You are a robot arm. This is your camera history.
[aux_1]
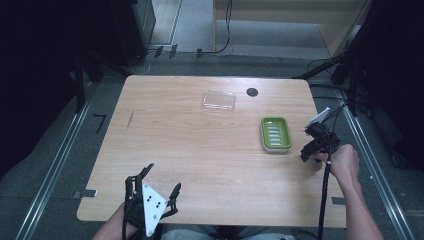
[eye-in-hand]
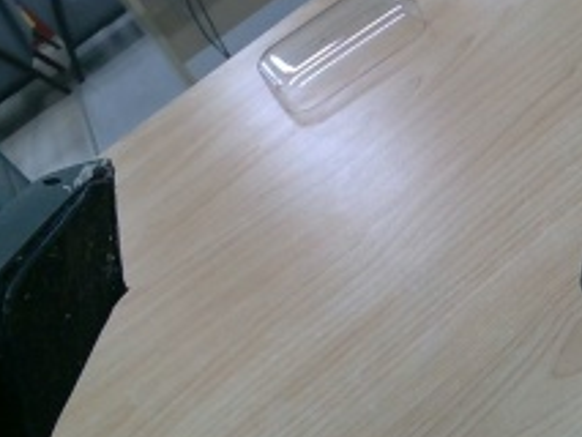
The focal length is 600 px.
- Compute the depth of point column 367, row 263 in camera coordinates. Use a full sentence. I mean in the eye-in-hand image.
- In camera coordinates, point column 367, row 263 has a depth of 12.6 in.
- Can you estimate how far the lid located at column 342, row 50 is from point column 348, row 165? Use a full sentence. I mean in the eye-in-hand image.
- The vector from point column 348, row 165 to the lid located at column 342, row 50 has a length of 5.2 in.
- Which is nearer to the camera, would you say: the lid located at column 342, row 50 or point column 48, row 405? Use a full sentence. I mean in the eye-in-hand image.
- Measured from the camera, the closer of the lid located at column 342, row 50 and point column 48, row 405 is point column 48, row 405.
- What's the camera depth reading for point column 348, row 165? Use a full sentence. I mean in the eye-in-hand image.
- Looking through the camera, point column 348, row 165 is about 15.3 in away.
